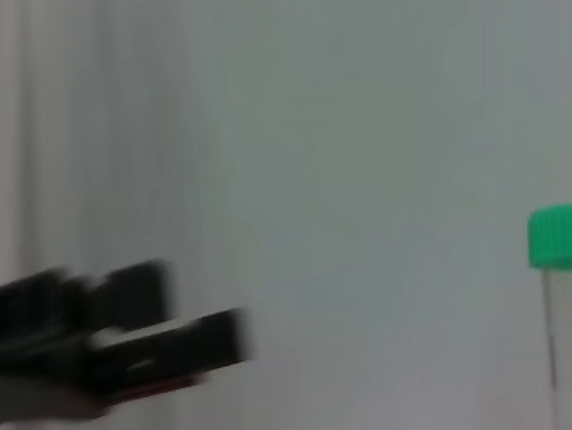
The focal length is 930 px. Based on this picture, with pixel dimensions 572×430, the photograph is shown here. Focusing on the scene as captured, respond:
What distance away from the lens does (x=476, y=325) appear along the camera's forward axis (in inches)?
25.74

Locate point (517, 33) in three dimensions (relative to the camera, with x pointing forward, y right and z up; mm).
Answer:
(623, 157, 124)

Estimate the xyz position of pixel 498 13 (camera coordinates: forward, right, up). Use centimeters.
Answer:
(63.7, 14.8, 14.1)

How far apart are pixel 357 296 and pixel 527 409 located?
179 mm

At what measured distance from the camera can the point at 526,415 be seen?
0.62 metres

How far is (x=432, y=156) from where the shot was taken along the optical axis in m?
0.69

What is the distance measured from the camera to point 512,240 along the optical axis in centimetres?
62.7

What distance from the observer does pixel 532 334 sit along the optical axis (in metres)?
0.61

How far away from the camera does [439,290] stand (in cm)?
68.2

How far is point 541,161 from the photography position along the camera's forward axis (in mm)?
606

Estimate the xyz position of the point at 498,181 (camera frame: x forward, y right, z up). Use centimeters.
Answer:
(63.7, 14.7, 2.3)

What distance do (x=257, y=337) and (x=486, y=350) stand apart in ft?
0.87

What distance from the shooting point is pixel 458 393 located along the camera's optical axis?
66.7cm

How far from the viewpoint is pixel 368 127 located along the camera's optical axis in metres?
0.74
